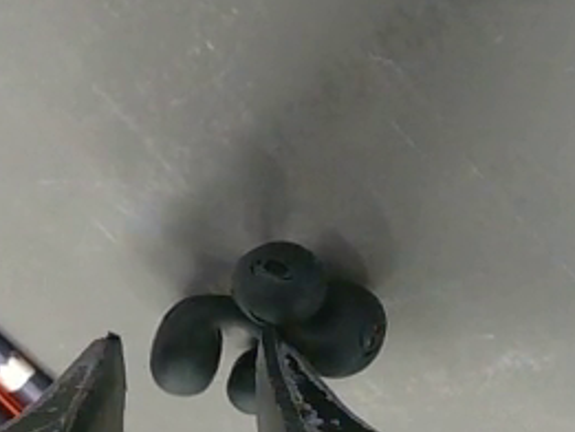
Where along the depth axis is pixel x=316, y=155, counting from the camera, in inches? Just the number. 5.2
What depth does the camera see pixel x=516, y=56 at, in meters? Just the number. 0.114
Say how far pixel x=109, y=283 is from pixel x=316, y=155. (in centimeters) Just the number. 5.6
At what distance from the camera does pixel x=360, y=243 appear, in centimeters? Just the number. 14.0
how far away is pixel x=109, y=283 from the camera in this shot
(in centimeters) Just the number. 16.6
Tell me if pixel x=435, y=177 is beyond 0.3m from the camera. No.
